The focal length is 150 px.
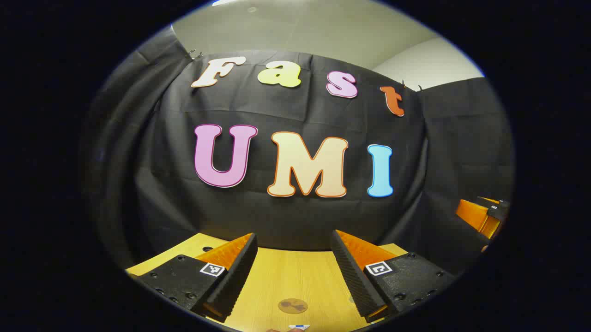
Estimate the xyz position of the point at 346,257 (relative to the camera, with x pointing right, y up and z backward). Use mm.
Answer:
(39, -78, -88)

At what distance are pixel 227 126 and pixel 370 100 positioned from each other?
76.9 cm

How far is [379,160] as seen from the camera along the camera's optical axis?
2.013 ft

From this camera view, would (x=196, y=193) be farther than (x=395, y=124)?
No

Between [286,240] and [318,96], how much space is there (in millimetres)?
804

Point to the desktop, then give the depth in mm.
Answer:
(295,276), 389 mm

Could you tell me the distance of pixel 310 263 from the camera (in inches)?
18.87

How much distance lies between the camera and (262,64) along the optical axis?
2.116 feet

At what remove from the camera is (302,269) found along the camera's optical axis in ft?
1.45

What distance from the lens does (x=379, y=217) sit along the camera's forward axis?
0.61 m

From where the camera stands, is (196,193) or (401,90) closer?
(196,193)

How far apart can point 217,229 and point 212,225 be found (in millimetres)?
30

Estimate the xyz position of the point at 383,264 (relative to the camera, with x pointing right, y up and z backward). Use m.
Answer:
(0.055, -0.069, -0.060)

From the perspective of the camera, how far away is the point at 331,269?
43.2cm

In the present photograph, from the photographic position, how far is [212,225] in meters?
0.54

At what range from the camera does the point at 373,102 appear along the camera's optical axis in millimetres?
681

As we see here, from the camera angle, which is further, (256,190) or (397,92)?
(397,92)

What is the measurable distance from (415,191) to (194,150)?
1148 mm
